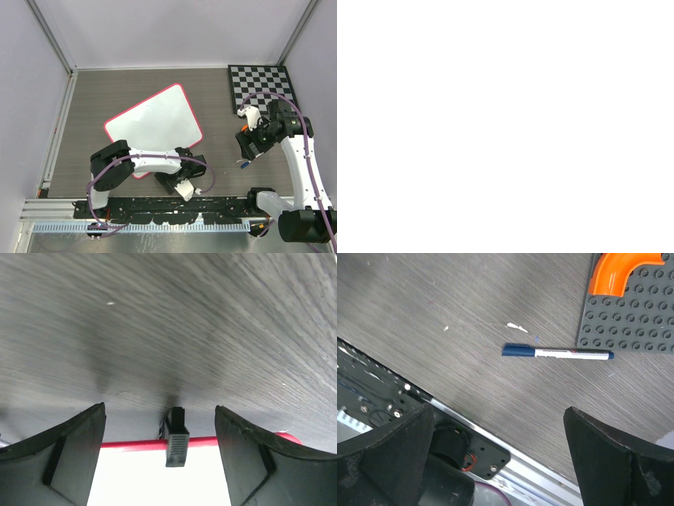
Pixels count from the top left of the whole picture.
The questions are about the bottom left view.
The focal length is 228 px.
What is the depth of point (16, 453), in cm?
6.6
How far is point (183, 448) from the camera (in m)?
0.147
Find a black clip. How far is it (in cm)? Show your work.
Position in the image: (176, 437)
Edge pixels: (170, 408), (179, 467)
Apparent size = sqrt((179 - 170)^2 + (467 - 408)^2) = 60 px
Actual size: about 4.0 cm
Distance from the camera = focal length * actual size / apparent size = 228 * 4.0 / 60 = 15.2 cm
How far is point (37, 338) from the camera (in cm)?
9.3
